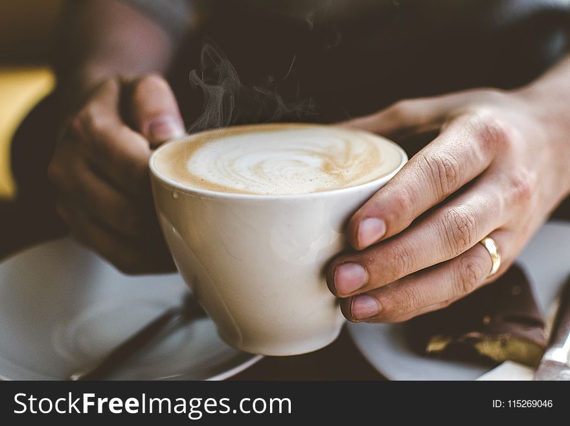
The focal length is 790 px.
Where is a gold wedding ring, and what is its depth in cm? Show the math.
Location: (493, 255)
Endpoints: (489, 236), (495, 273)
Size in pixels = √((495 − 489)² + (273 − 236)²) = 37 px
Real size ≈ 1.7 cm
Depth = focal length × real size / size in pixels = 790 × 1.7 / 37 = 36.3 cm
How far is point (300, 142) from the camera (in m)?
0.379
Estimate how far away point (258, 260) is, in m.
0.319
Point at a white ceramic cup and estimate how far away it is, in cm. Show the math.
Location: (260, 258)
Endpoints: (155, 203), (342, 316)
Size in pixels = √((342 − 155)² + (316 − 203)²) = 218 px
Real size ≈ 8.9 cm
Depth = focal length × real size / size in pixels = 790 × 8.9 / 218 = 32.3 cm
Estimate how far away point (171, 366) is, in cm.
35.4
